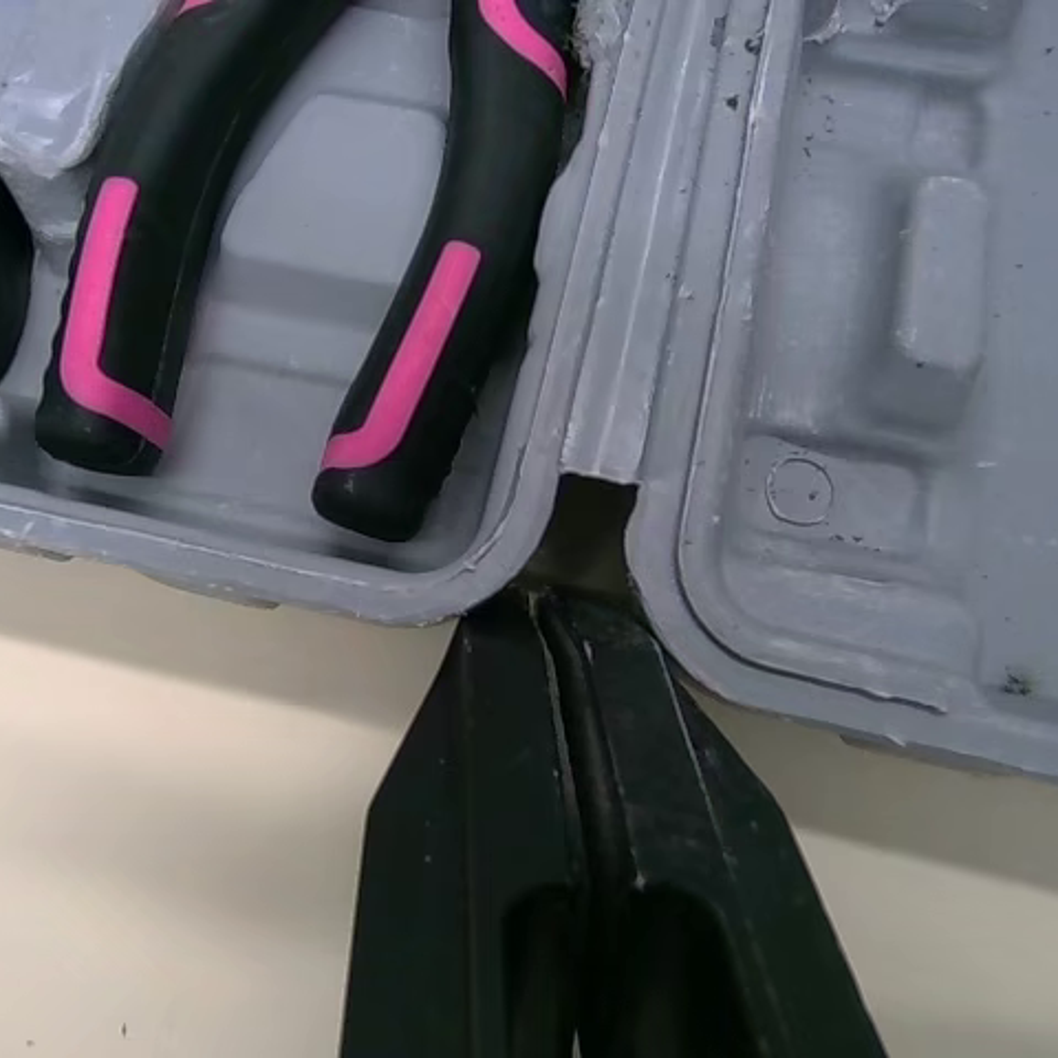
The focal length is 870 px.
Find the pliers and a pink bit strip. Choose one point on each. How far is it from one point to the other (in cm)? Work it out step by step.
Pliers: at (190, 100), depth ≈ 10.2 cm
Pink bit strip: at (358, 450), depth ≈ 8.7 cm
Offset across the image ≈ 4.9 cm
Depth offset = 10.2 - 8.7 = 1.5 cm
Total distance = √(offset across the image² + depth offset²) = √(4.9² + 1.5²) = 5.1 cm
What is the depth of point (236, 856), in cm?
9.9
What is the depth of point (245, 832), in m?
0.100
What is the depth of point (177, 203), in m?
0.100
